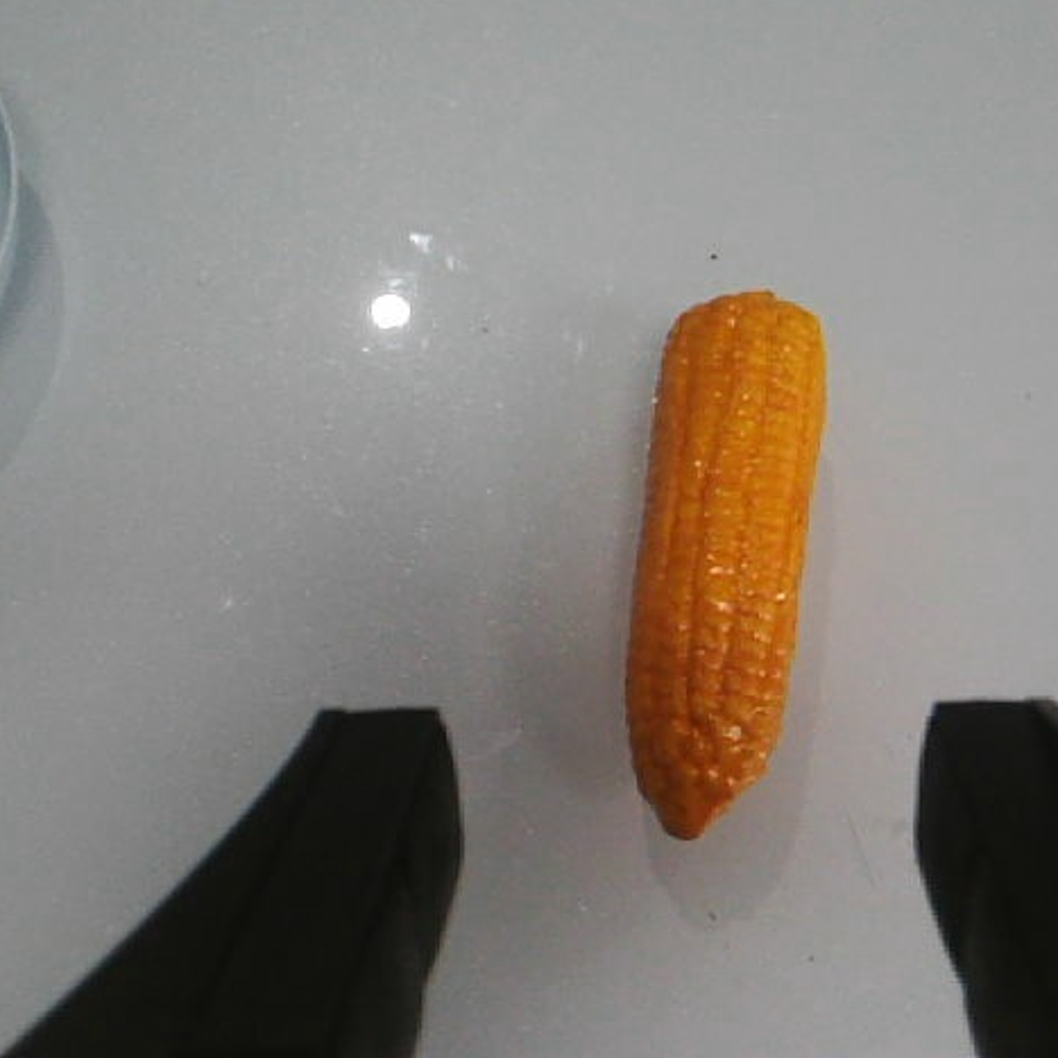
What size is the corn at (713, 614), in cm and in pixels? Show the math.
Actual size ~ 13.3 cm
Opposite edges: (686, 838), (754, 294)
Apparent size = sqrt((754 - 686)**2 + (838 - 294)**2) = 548 px
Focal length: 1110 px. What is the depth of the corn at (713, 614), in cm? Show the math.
Distance = focal length * actual size / apparent size = 1110 * 13.3 / 548 = 26.9 cm
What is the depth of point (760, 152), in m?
0.354
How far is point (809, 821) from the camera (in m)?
0.271
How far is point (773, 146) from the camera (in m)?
0.355
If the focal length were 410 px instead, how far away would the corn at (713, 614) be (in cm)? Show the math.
Distance = focal length * actual size / apparent size = 410 * 13.3 / 548 = 10.0 cm
